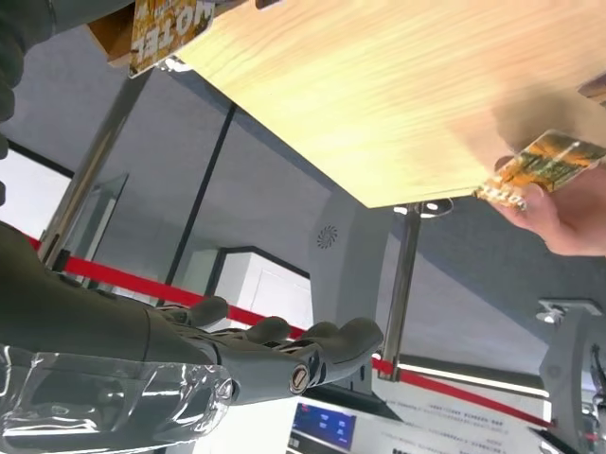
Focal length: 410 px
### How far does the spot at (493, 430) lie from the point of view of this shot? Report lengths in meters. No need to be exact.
around 6.92 meters

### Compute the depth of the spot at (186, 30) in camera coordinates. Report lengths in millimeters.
around 147 millimeters

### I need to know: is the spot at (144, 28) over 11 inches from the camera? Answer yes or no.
no

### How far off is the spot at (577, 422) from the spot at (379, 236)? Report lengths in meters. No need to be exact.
around 2.60 meters

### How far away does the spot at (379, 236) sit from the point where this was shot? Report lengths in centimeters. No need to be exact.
around 153 centimeters

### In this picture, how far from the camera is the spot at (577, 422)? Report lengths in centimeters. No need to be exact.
around 298 centimeters

